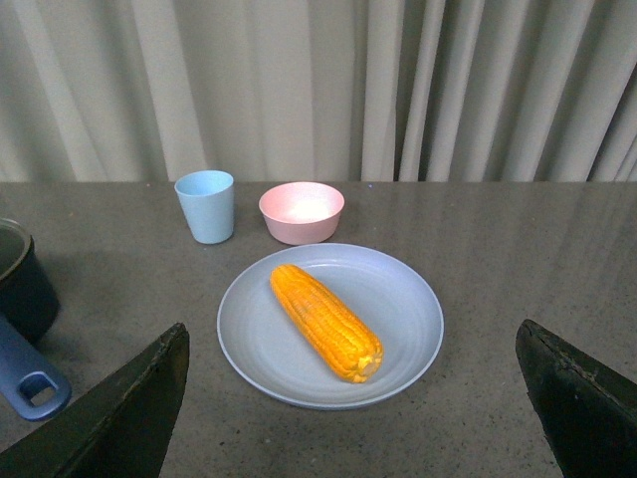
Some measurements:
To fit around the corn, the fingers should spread 5cm.
